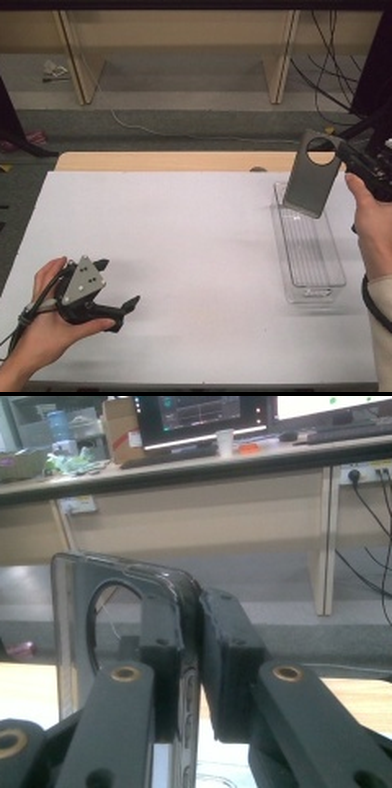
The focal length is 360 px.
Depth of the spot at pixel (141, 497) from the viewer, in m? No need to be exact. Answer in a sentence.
I'd say 1.6 m.
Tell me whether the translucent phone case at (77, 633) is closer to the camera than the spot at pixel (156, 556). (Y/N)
Y.
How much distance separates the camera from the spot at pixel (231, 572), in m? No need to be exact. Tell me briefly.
Depth: 2.2 m.
